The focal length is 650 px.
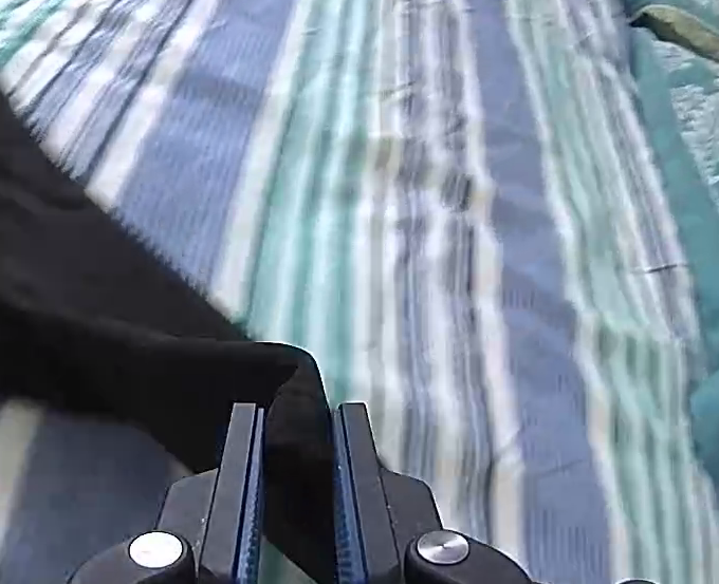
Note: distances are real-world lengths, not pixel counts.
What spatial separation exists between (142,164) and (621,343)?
0.912 ft

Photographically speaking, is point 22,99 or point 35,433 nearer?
point 35,433

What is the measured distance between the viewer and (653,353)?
0.364 metres

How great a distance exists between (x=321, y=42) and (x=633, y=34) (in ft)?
1.396

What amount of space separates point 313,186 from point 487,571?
27.0 cm

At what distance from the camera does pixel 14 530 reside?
172 mm

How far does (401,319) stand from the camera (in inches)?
11.79

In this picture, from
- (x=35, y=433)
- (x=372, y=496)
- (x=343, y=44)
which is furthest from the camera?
(x=343, y=44)

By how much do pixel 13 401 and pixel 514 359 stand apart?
0.226m

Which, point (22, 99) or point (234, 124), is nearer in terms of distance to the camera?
point (22, 99)

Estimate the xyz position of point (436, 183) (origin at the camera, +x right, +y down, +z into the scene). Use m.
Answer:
(0.045, -0.062, 0.371)

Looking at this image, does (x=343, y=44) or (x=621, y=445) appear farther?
(x=343, y=44)

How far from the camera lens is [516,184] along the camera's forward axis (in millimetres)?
407

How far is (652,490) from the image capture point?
0.996 ft

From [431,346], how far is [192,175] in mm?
136

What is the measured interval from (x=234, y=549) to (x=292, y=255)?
221 mm

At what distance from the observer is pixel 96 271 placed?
0.229 m

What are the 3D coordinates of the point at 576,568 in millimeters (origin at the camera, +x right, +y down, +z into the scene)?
(97, 122, 258)

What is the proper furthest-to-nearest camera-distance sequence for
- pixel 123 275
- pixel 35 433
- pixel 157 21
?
pixel 157 21
pixel 123 275
pixel 35 433

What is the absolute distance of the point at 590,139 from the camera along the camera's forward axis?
487 mm

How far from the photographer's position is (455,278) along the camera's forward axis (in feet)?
1.086

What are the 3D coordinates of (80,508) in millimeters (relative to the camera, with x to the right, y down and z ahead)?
(-88, 71, 188)

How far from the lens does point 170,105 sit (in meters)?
0.312
